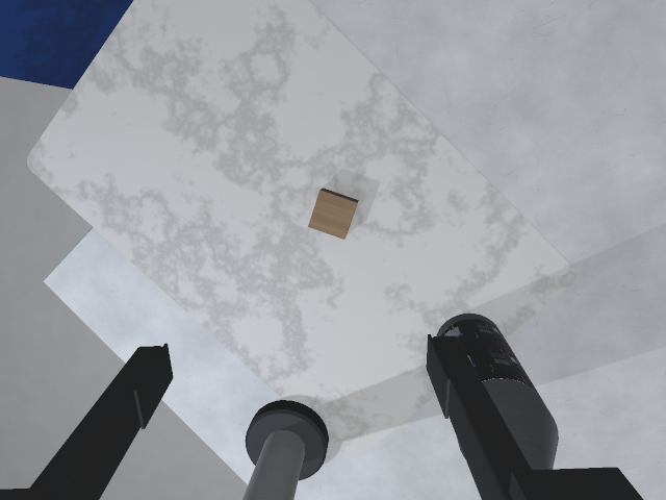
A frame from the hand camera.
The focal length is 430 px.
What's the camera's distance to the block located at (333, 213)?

The block located at (333, 213) sits about 15.8 inches away.

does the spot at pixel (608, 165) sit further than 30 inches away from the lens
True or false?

False

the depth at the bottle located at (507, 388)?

That's 11.7 inches.

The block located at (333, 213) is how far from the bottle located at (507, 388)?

The distance is about 8.0 inches.

